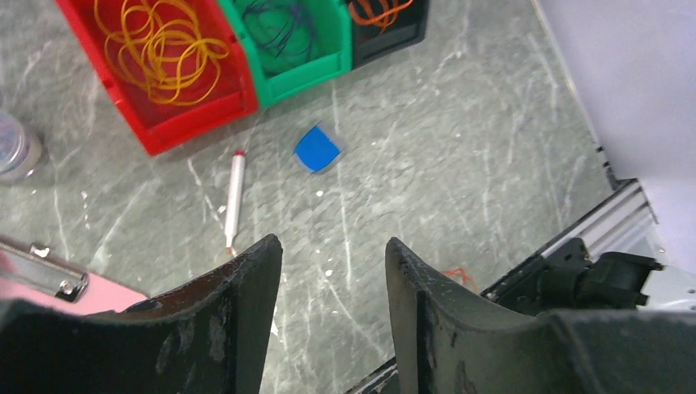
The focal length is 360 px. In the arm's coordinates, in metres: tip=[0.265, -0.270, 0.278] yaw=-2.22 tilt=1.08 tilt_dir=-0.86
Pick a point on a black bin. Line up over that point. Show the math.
Black bin: at (373, 44)
Spot straight below the gripper: (253, 246)
Gap right in the picture ≈ 0.120 m
Gap up in the picture ≈ 0.239 m
Picture right, in the arm's axes = (cos(yaw), sin(yaw)) = (cos(-2.22), sin(-2.22)) = (-0.605, -0.797)
Picture up, in the arm's axes = (-sin(yaw), cos(yaw)) = (0.797, -0.605)
Move = gap right * picture right + gap up * picture up = 0.120 * (-0.605, -0.797) + 0.239 * (0.797, -0.605) = (0.118, -0.240) m
Goal = tip + move = (0.265, -0.270) + (0.118, -0.240) = (0.383, -0.510) m
Distance to move = sqrt(0.118^2 + (-0.240)^2) = 0.267 m
Lined up before the move (within 0.02 m)? 0.267 >= 0.02, so no
